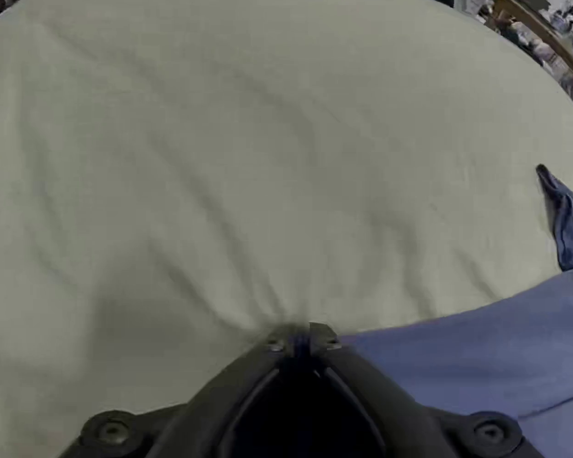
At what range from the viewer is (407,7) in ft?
1.165

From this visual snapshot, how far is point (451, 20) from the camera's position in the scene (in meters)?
0.411

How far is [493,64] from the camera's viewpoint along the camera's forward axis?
0.315 meters

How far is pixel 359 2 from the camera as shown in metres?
0.293

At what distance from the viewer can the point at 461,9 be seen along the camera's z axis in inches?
28.59

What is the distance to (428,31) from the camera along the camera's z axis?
29.5 cm
